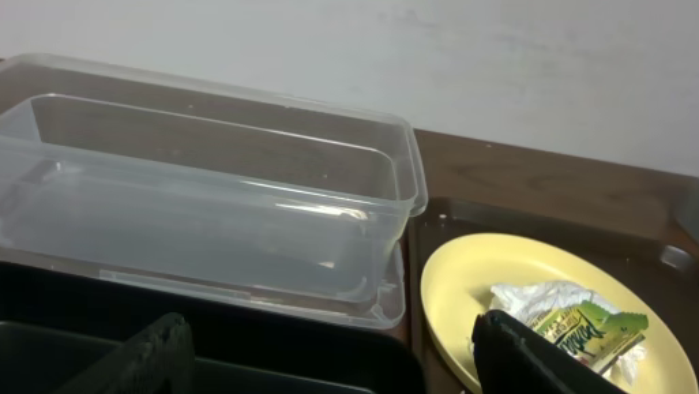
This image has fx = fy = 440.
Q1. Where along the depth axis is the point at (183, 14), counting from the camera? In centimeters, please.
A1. 55.5cm.

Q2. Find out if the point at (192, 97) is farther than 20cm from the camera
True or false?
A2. True.

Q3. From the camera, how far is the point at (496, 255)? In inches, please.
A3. Estimated at 15.1in.

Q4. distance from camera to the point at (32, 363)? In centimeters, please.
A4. Somewhere near 24.2cm.

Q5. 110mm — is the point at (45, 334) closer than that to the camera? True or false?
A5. False.

